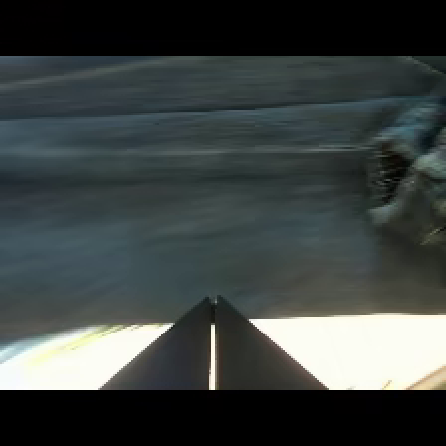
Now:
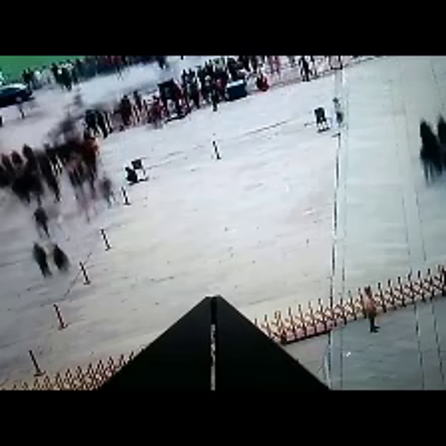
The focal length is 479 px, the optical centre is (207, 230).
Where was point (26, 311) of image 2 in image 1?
out of view
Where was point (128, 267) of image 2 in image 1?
out of view
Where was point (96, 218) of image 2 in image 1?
out of view
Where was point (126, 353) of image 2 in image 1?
out of view
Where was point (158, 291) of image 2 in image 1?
out of view
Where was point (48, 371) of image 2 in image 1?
out of view
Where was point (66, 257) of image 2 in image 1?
out of view
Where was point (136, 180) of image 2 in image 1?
out of view
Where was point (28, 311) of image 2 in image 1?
out of view
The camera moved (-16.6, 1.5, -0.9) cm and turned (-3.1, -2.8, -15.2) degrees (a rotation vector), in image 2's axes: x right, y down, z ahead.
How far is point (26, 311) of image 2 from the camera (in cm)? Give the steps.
Same point in image 1: out of view, so can't triangulate
Depth ≈ 40.6 cm
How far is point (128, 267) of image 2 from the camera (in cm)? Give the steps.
Same point in image 1: out of view, so can't triangulate
Depth ≈ 40.5 cm
